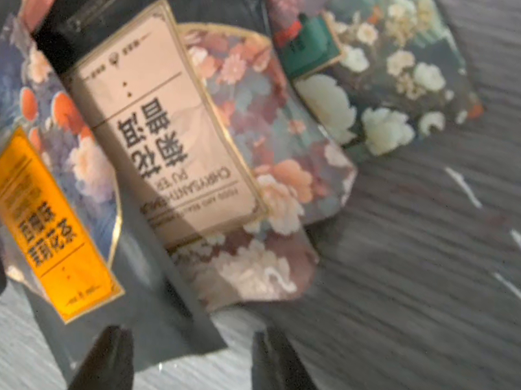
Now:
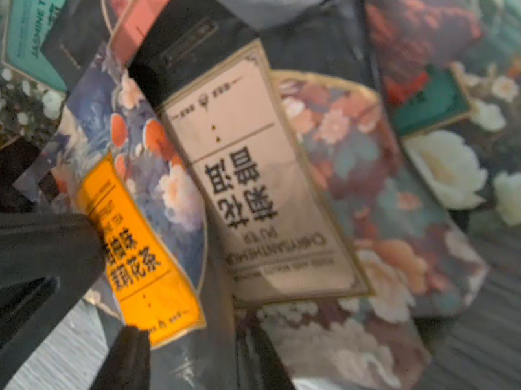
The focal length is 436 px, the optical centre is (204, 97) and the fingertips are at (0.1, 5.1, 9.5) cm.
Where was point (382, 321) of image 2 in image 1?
[279, 236]
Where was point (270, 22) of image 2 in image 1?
out of view
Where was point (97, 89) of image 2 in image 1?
[7, 62]
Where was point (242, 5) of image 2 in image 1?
out of view
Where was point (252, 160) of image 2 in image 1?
[162, 109]
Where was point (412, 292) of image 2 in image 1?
[301, 203]
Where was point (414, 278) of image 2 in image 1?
[302, 190]
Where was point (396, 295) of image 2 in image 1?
[290, 210]
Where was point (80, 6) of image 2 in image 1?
out of view
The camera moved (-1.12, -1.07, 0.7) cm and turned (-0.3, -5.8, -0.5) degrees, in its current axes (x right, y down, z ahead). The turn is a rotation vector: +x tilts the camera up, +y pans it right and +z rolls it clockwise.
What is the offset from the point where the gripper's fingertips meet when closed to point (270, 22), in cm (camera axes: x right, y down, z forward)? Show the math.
In image 1: out of view, so can't triangulate
Estimated depth ≈ 8.1 cm
Right of the camera = (x − centre x) × depth / focal length = (270 − 204) × 8.1 / 436 = 1.2 cm
Down from the camera = (y − centre y) × depth / focal length = (22 − 97) × 8.1 / 436 = -1.4 cm
Offset = (right, down, depth) − fingertips = (1.2, -1.4, 8.1) − (0.1, 5.1, 9.5) = (1.1, -6.5, -1.4) cm
Between the fingers? no
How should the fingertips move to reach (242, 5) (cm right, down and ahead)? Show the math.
In image 1: out of view, so can't triangulate
Estimated depth ≈ 8.4 cm
Right of the camera = (x − centre x) × depth / focal length = (242 − 204) × 8.4 / 436 = 0.7 cm
Down from the camera = (y − centre y) × depth / focal length = (5 − 97) × 8.4 / 436 = -1.8 cm
Offset = (right, down, depth) − fingertips = (0.7, -1.8, 8.4) − (0.1, 5.1, 9.5) = (0.6, -6.9, -1.1) cm
Between the fingers? no
